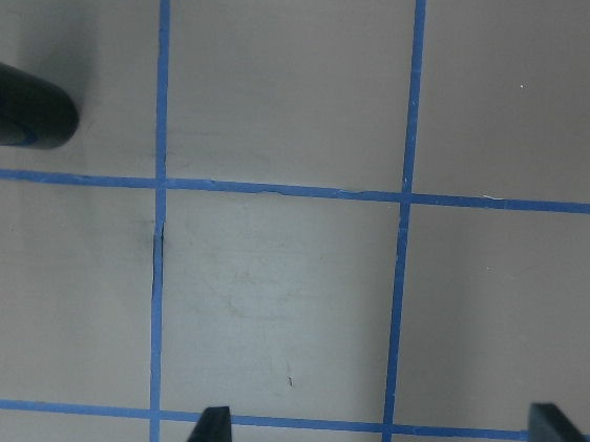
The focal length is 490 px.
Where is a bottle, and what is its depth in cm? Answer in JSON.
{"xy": [38, 113], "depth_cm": 41.5}
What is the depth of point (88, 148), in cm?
47.1
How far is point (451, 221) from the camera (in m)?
0.479
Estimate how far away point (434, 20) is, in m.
0.458
